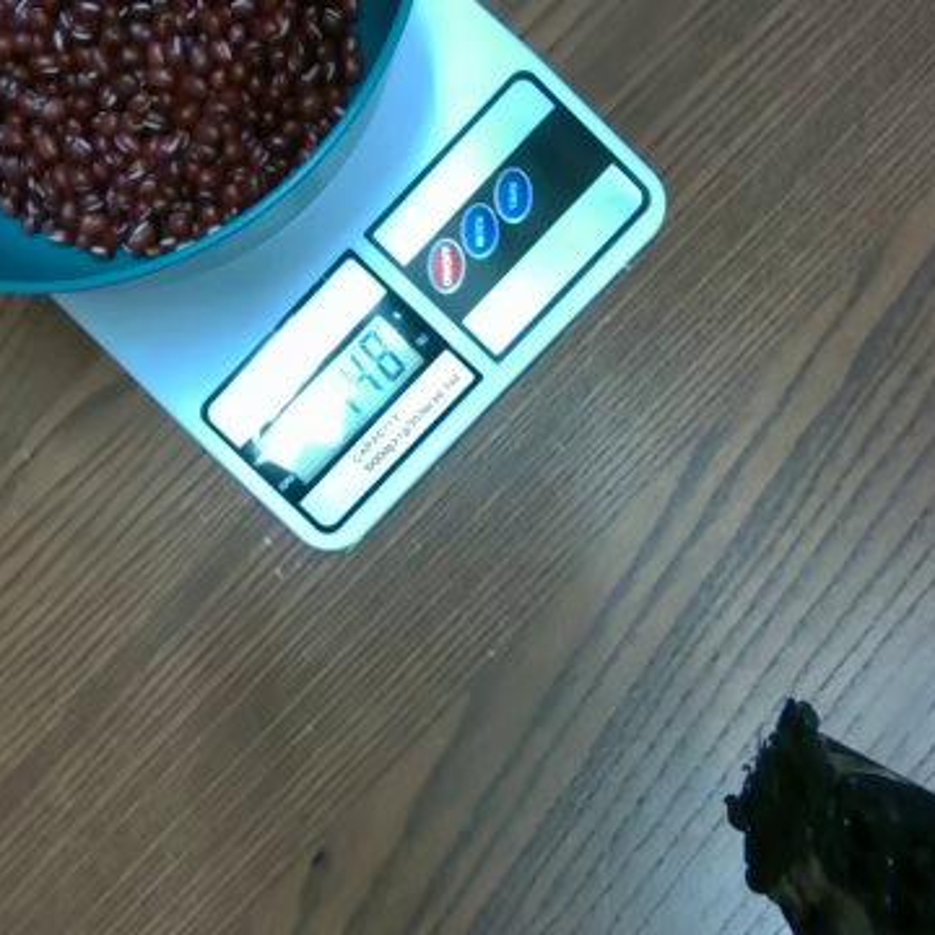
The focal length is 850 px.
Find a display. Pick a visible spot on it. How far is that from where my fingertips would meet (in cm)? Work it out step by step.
Where the fingertips would meet: pixel (362, 768), depth ≈ 9.5 cm
Display: pixel (375, 364), depth ≈ 25.4 cm
Forward = object depth − fingertip depth = 25.4 − 9.5 = 15.9 cm
Right of the fingertips ≈ 0.2 cm
Down from the fingertips ≈ -6.5 cm
Straight-line distance = √(forward² + right² + down²) = √(15.9² + 0.2² + (-6.5)²) = 17.2 cm
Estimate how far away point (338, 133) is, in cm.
17.1
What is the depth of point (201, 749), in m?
0.275
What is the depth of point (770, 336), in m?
0.260
